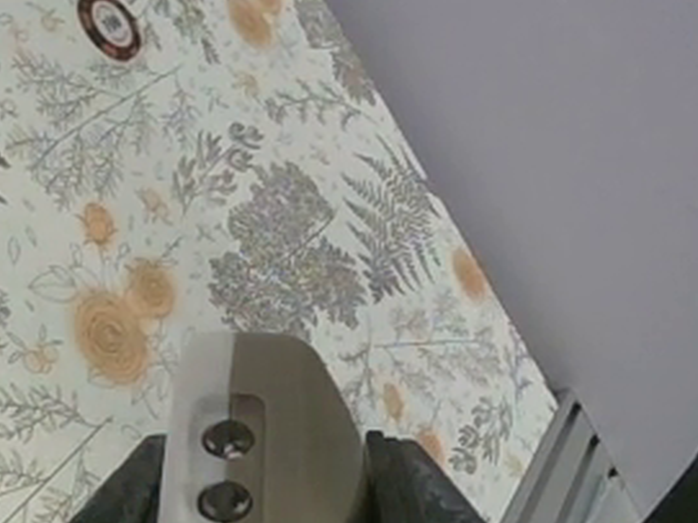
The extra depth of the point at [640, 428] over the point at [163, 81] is 25.2 cm.
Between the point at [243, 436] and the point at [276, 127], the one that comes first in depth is the point at [243, 436].
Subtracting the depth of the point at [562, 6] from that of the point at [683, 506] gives -59.6 cm.
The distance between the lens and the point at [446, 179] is 82.8 cm.
